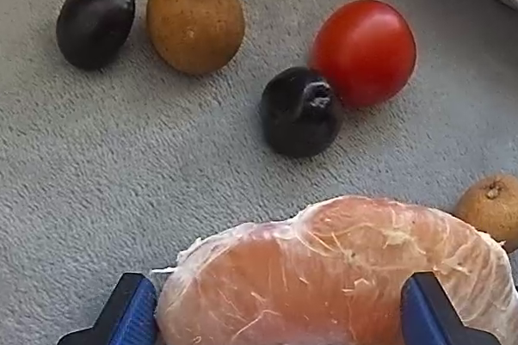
(1) In a coordinate system for this image where y increases upward, would the peeled pomelo segment get a higher y value than the red tomato at <364, 46>?
Solution: no
(2) Moving the red tomato at <364, 46> only sideways to close the gap with the brown fruit at <196, 23>, does it go left or right?
Solution: left
(3) From the camera's view, which side of the brown fruit at <196, 23> should you push, left or right, to slide it away from the red tomato at <364, 46>?
Solution: right
